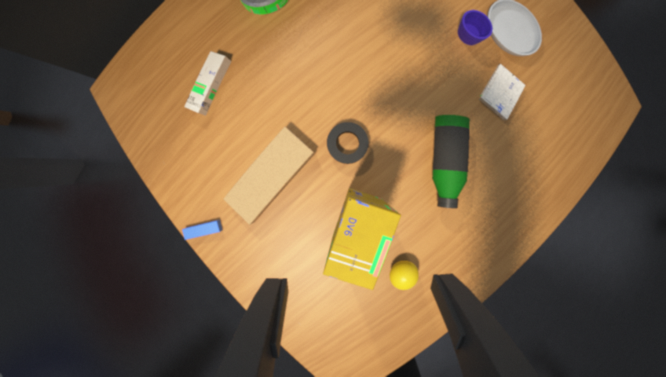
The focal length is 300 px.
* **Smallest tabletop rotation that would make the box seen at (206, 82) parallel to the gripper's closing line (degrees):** 65°
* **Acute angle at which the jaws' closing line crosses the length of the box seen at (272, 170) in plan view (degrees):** 48°
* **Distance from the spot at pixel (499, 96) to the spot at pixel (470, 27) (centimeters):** 12.4 centimetres
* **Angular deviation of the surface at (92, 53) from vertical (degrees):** 0°
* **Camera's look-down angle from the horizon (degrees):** 86°
